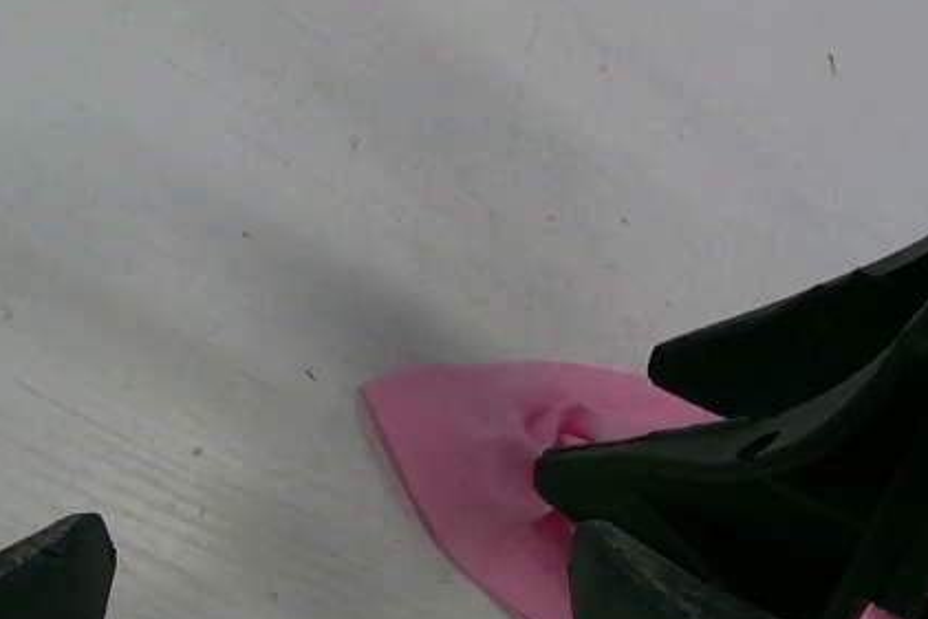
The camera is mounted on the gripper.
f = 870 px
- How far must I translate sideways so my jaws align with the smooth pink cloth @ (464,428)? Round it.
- Right by 4 cm
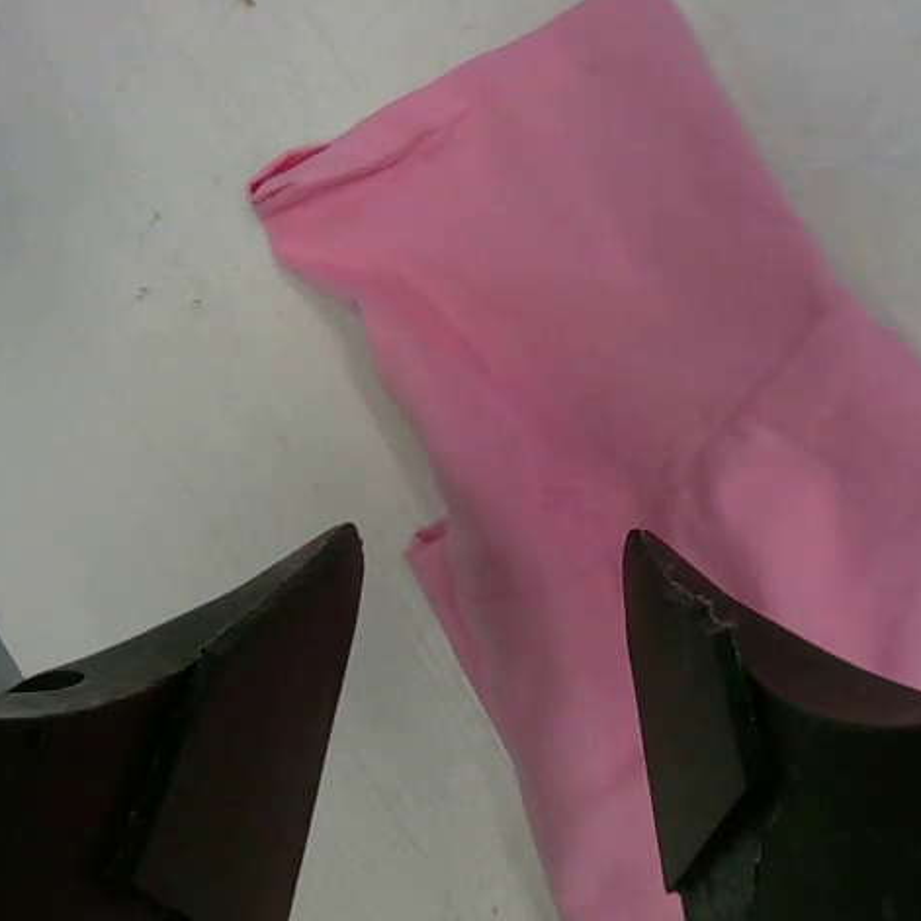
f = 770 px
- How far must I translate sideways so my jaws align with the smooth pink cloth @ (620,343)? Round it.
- Right by 4 cm
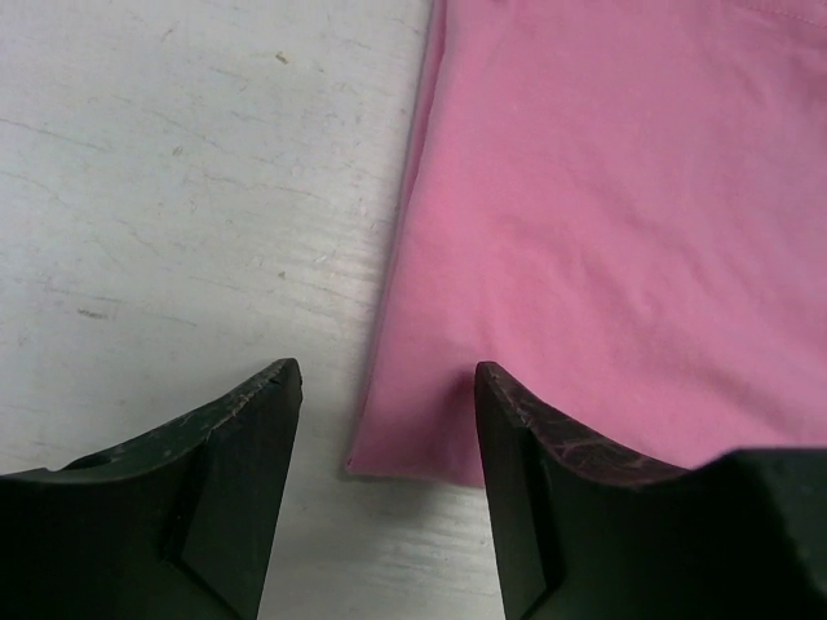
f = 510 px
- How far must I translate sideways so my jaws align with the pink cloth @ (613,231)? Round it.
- Right by 8 cm
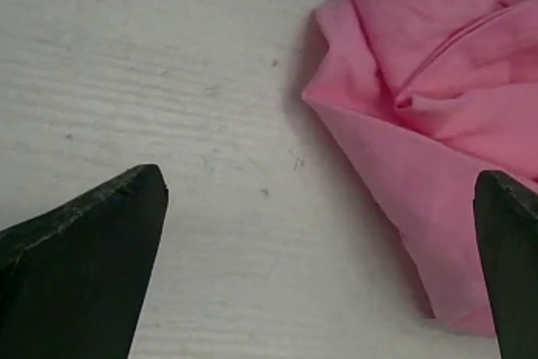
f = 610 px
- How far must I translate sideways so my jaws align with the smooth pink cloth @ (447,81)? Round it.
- Right by 6 cm
